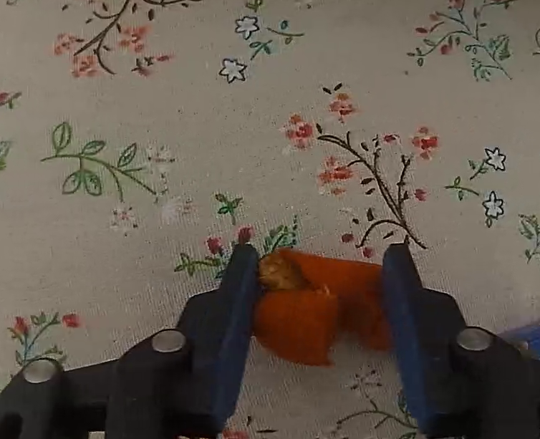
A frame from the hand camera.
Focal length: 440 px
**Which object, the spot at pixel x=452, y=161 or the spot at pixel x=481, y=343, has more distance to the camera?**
The spot at pixel x=452, y=161.

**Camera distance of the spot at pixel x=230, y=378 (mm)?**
Roughly 84 mm.

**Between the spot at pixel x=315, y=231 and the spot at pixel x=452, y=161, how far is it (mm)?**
Roughly 59 mm.

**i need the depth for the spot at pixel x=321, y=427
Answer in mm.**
Roughly 135 mm.

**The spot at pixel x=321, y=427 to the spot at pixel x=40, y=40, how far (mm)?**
Roughly 170 mm.

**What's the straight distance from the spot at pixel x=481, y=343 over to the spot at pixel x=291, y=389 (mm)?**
Roughly 74 mm.

